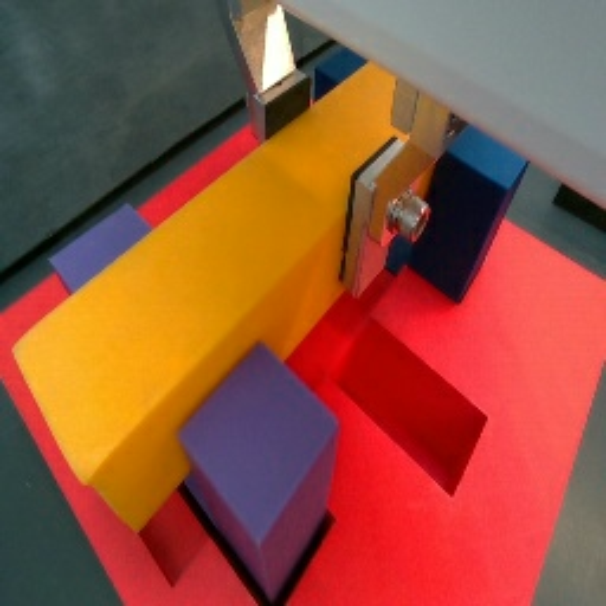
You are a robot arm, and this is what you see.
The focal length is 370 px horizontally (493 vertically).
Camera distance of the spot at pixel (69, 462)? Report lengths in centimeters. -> 7.8 cm.
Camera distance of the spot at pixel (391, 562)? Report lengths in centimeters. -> 13.1 cm.
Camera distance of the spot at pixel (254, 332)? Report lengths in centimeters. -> 10.4 cm.
